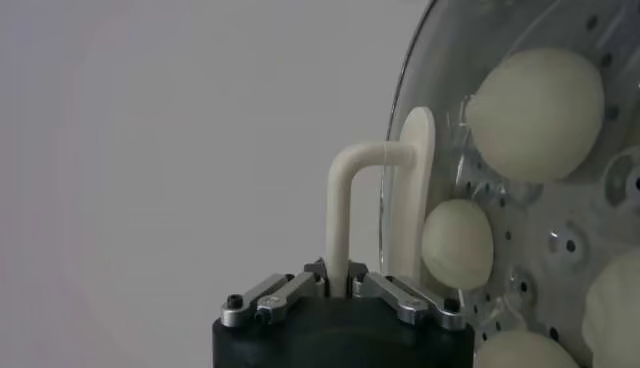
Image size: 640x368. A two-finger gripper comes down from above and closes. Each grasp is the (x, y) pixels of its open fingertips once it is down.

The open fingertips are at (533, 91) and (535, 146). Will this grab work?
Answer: No

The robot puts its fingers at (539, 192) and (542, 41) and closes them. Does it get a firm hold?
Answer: Yes

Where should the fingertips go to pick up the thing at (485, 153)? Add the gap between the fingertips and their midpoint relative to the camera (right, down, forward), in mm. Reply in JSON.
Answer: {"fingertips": [[533, 43], [536, 195]], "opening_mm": 89, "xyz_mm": [124, -39, 189]}

